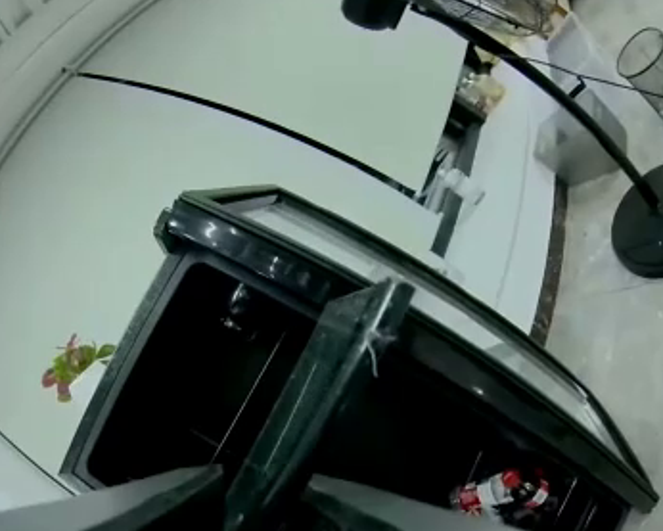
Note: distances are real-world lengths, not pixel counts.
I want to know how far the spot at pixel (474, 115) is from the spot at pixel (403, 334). about 1815 mm
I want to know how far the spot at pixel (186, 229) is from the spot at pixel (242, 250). about 68 mm
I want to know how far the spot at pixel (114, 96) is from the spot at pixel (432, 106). about 1555 mm
